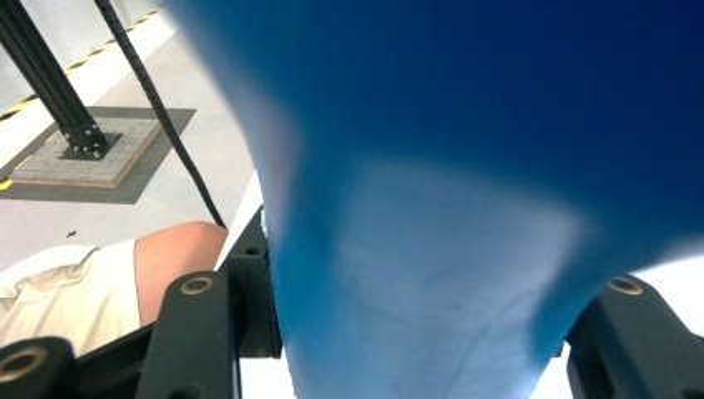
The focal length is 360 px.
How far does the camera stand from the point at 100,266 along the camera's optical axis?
362mm

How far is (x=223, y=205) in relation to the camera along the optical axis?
4.272ft

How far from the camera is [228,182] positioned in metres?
1.394

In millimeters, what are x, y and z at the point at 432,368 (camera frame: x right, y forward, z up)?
(16, 71, -34)

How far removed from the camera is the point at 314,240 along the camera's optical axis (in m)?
0.060

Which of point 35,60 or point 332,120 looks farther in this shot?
point 35,60

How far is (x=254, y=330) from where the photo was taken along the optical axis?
0.266ft

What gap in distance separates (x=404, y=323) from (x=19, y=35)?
1728 millimetres

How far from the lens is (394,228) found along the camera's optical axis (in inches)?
2.16

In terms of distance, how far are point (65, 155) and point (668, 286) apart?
6.337 ft

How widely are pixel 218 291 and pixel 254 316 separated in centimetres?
1.4

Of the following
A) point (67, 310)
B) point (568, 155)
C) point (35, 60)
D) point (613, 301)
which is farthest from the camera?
point (35, 60)

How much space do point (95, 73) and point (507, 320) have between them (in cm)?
260.8

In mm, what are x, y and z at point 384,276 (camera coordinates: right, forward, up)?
(5, 60, -13)

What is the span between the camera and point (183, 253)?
385mm

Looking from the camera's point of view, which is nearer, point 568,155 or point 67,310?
point 568,155

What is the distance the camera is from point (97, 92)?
191.6 cm
